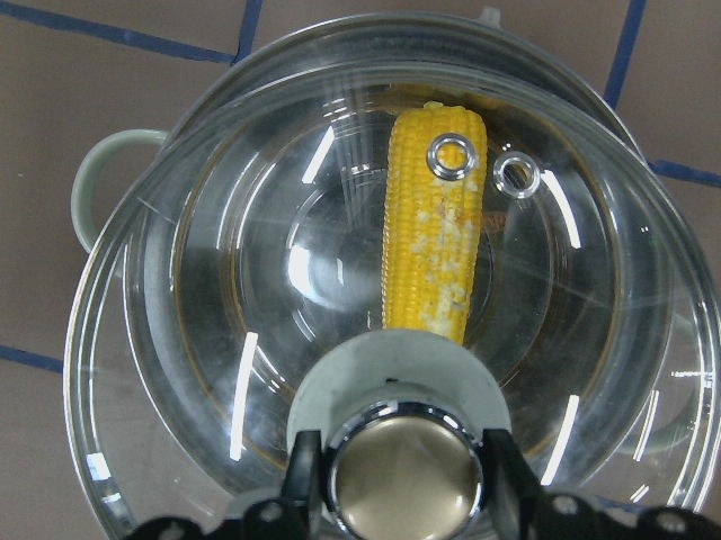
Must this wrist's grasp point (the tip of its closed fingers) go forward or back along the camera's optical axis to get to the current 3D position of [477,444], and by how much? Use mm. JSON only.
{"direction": "back", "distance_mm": 19}

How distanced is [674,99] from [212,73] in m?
0.301

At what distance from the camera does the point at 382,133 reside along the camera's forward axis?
250 mm

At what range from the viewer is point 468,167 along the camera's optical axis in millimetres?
251

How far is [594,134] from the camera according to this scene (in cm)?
18.6

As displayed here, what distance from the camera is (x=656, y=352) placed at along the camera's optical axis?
0.693 ft

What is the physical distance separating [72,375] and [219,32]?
248 millimetres

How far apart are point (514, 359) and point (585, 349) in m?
0.050

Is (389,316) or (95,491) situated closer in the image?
(95,491)

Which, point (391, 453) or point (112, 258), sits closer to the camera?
point (391, 453)

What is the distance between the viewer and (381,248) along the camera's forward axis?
0.278m

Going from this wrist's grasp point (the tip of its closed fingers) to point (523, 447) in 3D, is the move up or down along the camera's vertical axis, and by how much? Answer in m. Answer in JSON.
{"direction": "down", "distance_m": 0.029}

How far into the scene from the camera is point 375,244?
0.915 feet

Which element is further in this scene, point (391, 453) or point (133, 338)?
point (133, 338)

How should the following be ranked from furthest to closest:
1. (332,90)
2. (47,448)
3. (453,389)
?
(47,448), (332,90), (453,389)

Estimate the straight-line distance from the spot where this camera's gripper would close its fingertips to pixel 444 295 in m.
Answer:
0.117

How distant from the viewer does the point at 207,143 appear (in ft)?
0.638

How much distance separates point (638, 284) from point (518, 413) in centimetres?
9.7

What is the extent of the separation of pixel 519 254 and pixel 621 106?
148 mm

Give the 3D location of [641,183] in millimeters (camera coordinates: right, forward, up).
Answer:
(101, 190, 31)

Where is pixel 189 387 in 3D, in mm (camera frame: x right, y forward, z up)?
(-79, 240, -54)

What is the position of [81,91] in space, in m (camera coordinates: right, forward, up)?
(-0.190, 0.353, 0.121)

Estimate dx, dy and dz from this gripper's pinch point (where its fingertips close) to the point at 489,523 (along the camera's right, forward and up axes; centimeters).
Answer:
(2.9, 1.0, -2.5)

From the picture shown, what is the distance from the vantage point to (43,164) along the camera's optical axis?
0.361 meters

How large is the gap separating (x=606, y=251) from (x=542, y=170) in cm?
4.5

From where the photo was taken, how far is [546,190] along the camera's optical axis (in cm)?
23.7

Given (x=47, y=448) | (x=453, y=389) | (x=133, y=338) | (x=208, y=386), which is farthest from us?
(x=47, y=448)
